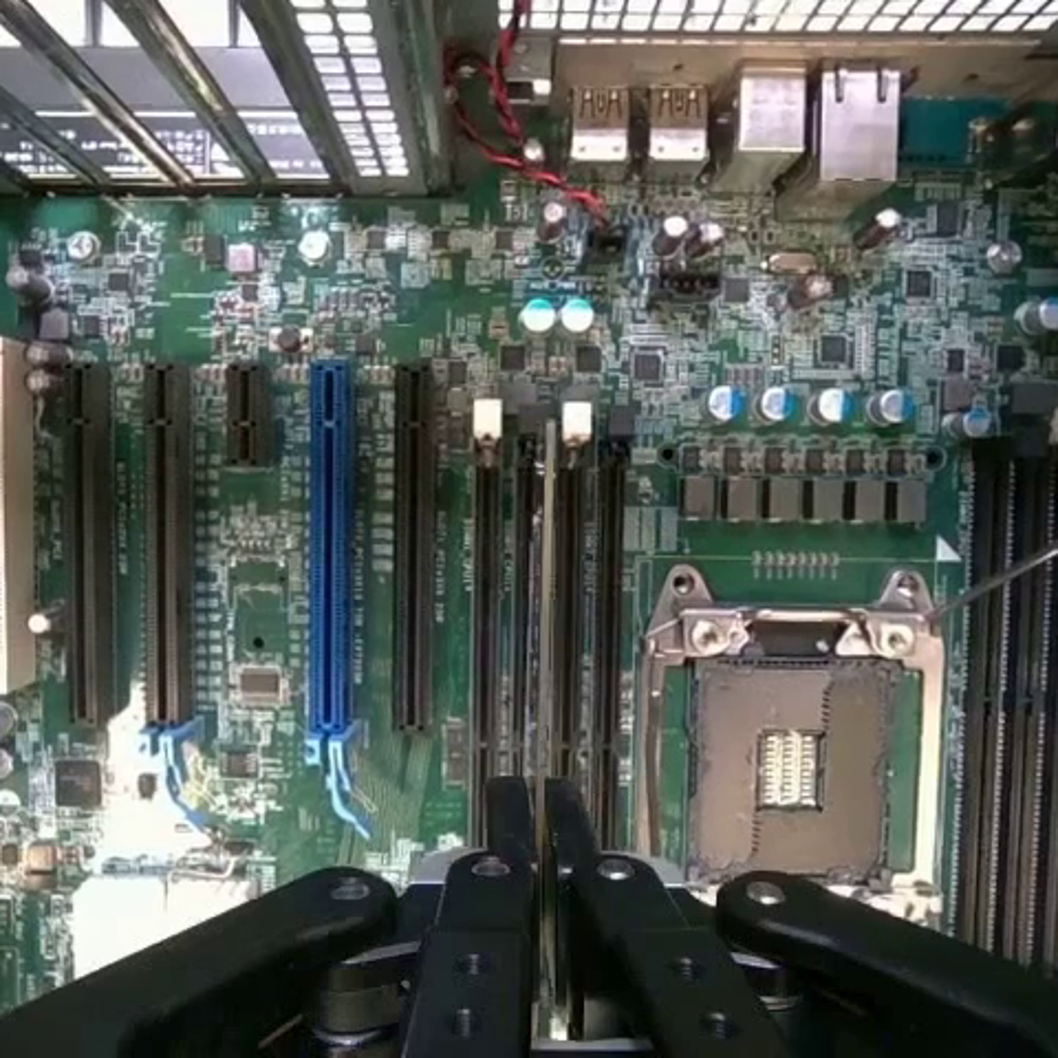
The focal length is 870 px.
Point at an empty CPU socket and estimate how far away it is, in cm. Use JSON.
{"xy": [792, 761], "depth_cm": 21.9}
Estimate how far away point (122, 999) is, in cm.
7.8
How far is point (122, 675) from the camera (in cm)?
22.2
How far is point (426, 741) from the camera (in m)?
0.222
